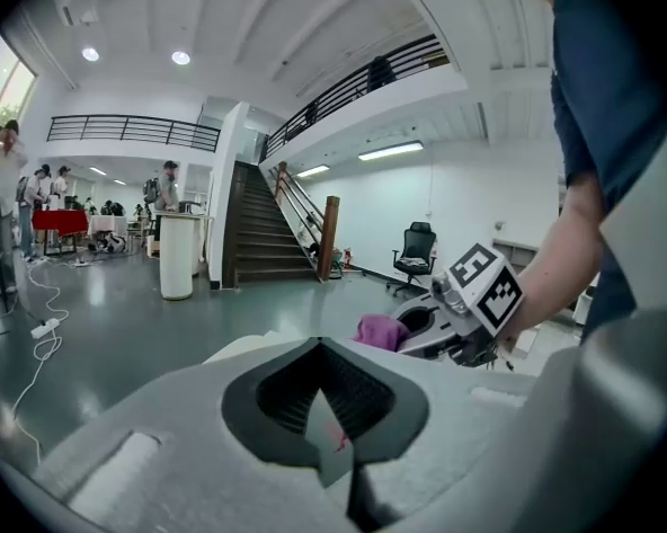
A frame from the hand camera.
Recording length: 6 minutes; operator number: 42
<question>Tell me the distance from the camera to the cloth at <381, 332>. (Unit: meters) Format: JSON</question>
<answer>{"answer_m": 0.21}</answer>
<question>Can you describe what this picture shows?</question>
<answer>A wide-angle view from a gripper in a bright, white-walled hall, with a person's arm beside another gripper-like device, and a staircase and several people in the background.</answer>
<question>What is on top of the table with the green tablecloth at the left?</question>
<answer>The tablecloth is red, not green.</answer>
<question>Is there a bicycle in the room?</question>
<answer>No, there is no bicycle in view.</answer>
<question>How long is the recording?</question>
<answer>6 minutes</answer>
